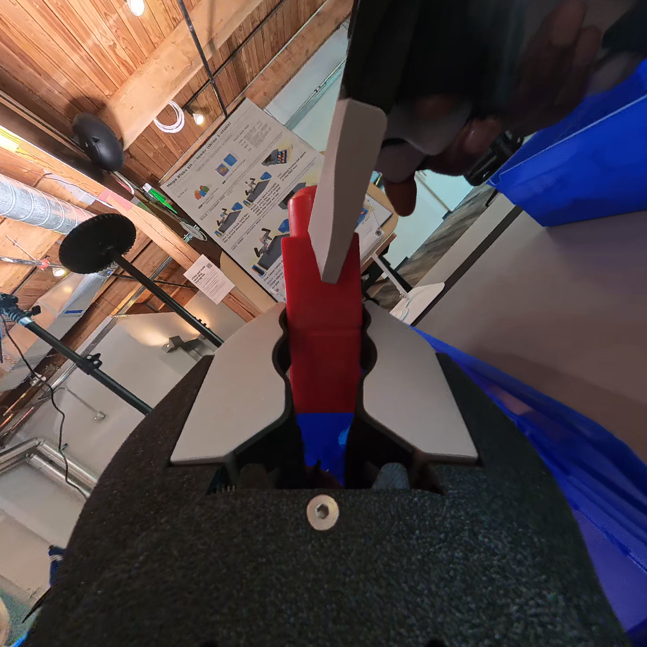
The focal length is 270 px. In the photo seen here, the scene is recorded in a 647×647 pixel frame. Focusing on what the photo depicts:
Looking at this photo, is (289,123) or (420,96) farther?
(289,123)

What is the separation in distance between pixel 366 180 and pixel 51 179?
3.676 metres

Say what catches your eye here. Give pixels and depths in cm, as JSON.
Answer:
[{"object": "blue block", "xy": [320, 434], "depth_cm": 30.8}, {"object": "red block", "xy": [324, 367], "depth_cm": 11.7}]

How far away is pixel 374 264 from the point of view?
1.806 meters

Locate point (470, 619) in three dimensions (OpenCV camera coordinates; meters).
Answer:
(0.021, 0.042, 0.038)

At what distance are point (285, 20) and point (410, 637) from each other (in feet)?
17.304

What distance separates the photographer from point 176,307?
1.535 meters

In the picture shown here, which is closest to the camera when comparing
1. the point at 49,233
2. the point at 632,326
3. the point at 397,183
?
the point at 397,183

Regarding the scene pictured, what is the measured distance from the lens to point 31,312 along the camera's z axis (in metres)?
0.655

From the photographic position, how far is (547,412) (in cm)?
8.4

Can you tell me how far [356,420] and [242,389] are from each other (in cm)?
3.4

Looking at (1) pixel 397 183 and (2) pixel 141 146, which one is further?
(2) pixel 141 146

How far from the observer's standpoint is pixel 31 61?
1.946 m

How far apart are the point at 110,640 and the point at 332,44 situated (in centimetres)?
623.7

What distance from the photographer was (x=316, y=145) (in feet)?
14.923

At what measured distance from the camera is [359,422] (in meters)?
0.072

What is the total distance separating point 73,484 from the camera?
4415 millimetres

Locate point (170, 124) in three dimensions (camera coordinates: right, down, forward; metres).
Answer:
(-1.709, -2.219, 3.022)
